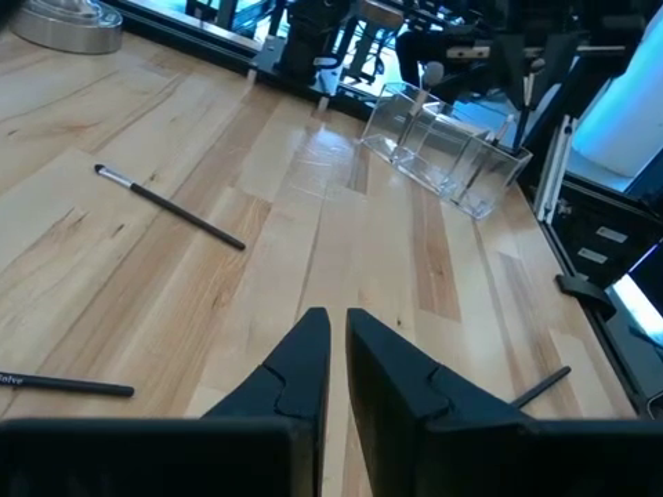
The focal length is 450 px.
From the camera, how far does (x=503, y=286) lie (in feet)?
1.440

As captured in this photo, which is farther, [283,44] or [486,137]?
[283,44]

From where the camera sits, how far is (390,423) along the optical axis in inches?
2.84

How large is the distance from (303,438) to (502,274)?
45.2 centimetres

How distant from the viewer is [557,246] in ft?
1.813

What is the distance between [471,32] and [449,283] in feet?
0.917

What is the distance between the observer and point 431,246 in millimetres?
450

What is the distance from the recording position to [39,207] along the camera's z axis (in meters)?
0.297

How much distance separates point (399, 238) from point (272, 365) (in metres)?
0.375

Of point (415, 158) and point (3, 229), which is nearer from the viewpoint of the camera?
point (3, 229)

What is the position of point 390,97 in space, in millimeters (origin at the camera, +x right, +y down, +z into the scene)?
(73, -189, 569)

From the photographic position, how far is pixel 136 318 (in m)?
0.258

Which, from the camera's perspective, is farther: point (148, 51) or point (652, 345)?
point (652, 345)

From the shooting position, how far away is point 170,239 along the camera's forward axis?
32.1cm

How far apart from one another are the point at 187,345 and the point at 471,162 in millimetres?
412

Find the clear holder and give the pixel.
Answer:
[441,142]

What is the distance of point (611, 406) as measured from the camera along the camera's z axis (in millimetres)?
356

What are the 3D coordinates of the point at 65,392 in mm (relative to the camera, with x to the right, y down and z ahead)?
(-131, 71, 209)
